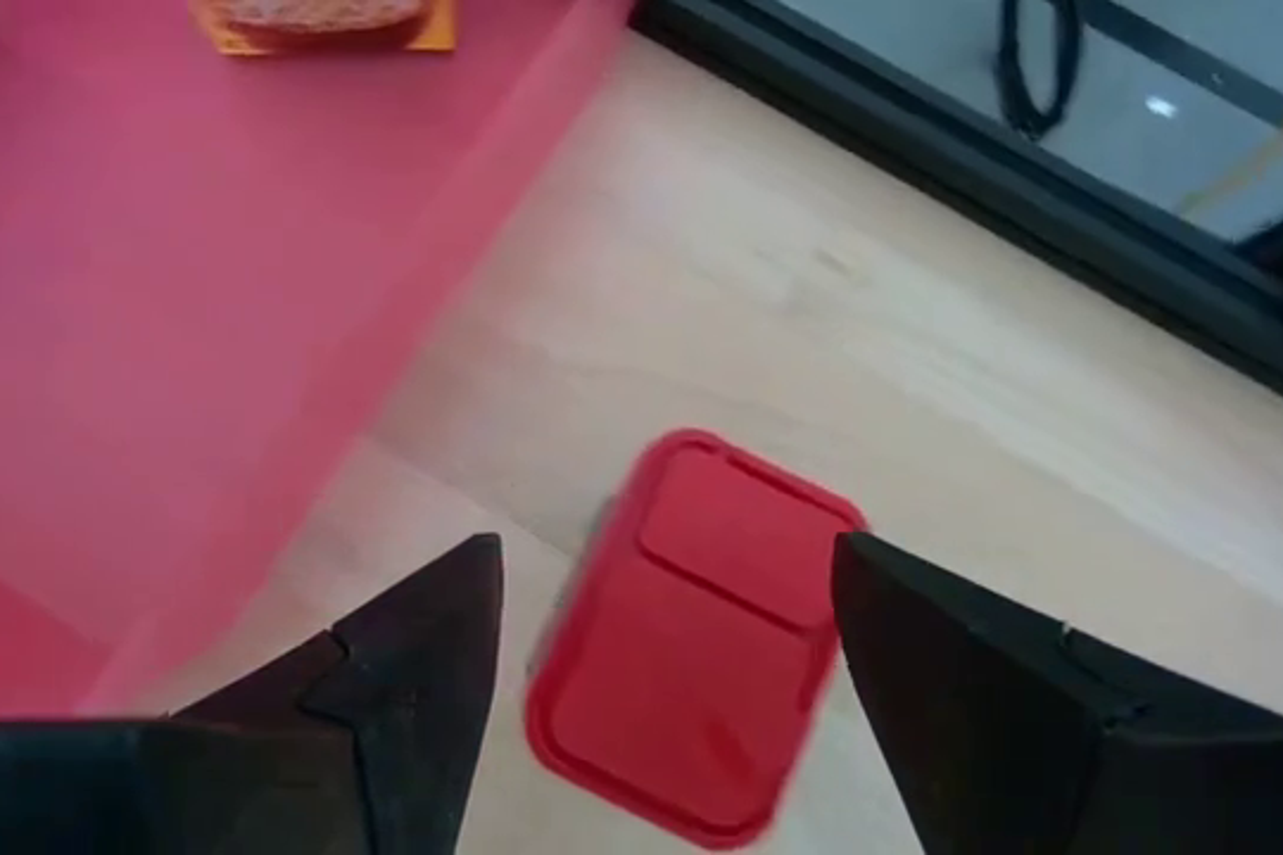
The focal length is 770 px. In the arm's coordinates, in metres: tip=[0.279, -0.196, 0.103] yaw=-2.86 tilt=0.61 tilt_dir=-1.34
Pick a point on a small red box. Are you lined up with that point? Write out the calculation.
Small red box: pixel (673, 692)
Where the gripper would land if lowered straight down: (648, 572)
Offset right in the picture: about 0.005 m
Offset up in the picture: about -0.020 m
Picture right, in the arm's axes = (cos(yaw), sin(yaw)) = (cos(-2.86), sin(-2.86)) = (-0.961, -0.278)
Picture up, in the arm's axes = (-sin(yaw), cos(yaw)) = (0.278, -0.961)
Move = offset right * picture right + offset up * picture up = 0.005 * (-0.961, -0.278) + (-0.020) * (0.278, -0.961) = (-0.010, 0.018) m
Target = tip + move = (0.279, -0.196) + (-0.010, 0.018) = (0.269, -0.178) m
Length of the move = sqrt((-0.010)^2 + 0.018^2) = 0.021 m
Lined up (within 0.02 m)? 0.021 >= 0.02, so no
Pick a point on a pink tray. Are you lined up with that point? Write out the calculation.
Pink tray: pixel (162, 229)
Where the gripper would land if lowered straight down: (648, 572)
Offset right in the picture: about -0.134 m
Offset up in the picture: about 0.104 m
Picture right, in the arm's axes = (cos(yaw), sin(yaw)) = (cos(-2.86), sin(-2.86)) = (-0.961, -0.278)
Picture up, in the arm's axes = (-sin(yaw), cos(yaw)) = (0.278, -0.961)
Move = offset right * picture right + offset up * picture up = -0.134 * (-0.961, -0.278) + 0.104 * (0.278, -0.961) = (0.158, -0.063) m
Target = tip + move = (0.279, -0.196) + (0.158, -0.063) = (0.437, -0.259) m
Length of the move = sqrt(0.158^2 + (-0.063)^2) = 0.170 m
Lined up (within 0.02 m)? 0.170 >= 0.02, so no
